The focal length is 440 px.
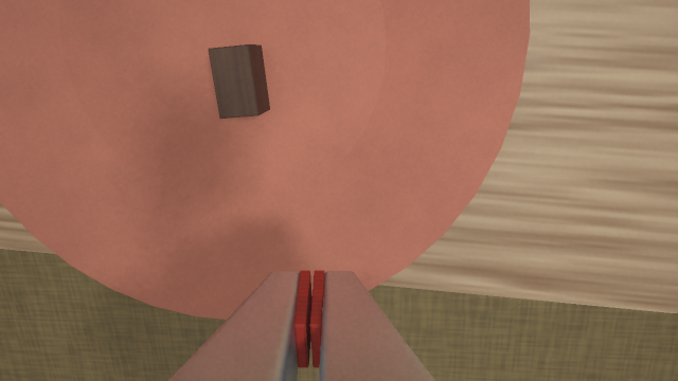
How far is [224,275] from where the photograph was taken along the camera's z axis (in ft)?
0.746

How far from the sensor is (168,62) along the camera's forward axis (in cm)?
20.8

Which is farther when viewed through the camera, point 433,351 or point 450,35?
point 433,351

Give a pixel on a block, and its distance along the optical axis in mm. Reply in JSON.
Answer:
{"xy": [239, 80], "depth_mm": 185}

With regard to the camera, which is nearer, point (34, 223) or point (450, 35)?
point (450, 35)

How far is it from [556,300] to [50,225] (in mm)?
263

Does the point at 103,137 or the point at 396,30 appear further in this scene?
the point at 103,137

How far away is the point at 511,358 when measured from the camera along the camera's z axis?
24.4 centimetres

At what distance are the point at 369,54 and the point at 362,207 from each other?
71 mm

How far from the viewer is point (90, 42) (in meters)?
0.208

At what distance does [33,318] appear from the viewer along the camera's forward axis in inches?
10.49

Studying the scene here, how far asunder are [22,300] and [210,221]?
137mm

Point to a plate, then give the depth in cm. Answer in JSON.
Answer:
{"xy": [272, 182], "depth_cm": 22.1}

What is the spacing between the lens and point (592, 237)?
0.218 meters

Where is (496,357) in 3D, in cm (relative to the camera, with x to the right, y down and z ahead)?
(8.7, 9.3, 24.5)

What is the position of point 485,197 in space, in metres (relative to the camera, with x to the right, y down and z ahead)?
(0.072, 0.003, 0.217)

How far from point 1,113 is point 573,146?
273 millimetres

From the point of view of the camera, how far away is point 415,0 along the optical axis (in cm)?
18.6

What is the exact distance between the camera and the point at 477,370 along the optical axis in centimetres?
24.9
